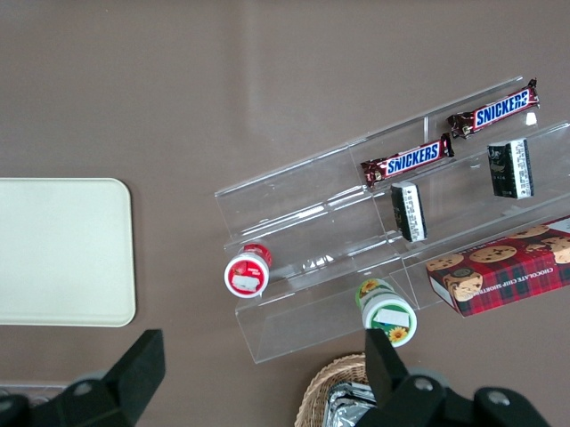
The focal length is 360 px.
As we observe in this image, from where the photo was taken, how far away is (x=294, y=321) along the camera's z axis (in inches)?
20.76

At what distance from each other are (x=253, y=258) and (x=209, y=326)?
0.845 ft

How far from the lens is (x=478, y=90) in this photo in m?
0.549

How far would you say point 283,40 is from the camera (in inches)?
21.74

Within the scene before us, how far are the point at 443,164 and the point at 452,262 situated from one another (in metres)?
0.167

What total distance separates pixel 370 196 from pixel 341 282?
0.154 meters

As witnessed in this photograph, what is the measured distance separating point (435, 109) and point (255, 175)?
0.992 ft

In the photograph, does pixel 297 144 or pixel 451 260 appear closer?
pixel 451 260

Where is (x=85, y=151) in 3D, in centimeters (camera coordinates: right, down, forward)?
(-33.9, -9.8, 58.8)

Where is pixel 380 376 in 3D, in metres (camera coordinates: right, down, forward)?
(0.030, 0.055, 0.118)

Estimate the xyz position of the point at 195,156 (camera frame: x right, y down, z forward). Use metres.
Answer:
(-0.156, -0.090, 0.579)

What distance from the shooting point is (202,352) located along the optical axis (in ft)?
2.033

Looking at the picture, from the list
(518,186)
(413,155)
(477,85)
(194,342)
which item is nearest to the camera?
(518,186)

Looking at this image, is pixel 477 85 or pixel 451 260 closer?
pixel 451 260

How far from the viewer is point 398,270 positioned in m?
0.458

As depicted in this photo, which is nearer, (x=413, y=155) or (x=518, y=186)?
(x=518, y=186)

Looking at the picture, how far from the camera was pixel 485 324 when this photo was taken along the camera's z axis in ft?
1.939

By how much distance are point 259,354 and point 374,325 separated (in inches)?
7.84

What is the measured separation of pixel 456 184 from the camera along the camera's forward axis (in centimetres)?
56.7

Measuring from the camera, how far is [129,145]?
0.582m

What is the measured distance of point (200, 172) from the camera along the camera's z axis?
581 mm

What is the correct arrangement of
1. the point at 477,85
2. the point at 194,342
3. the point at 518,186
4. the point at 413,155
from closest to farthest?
the point at 518,186
the point at 413,155
the point at 477,85
the point at 194,342

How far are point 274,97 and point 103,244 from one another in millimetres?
378
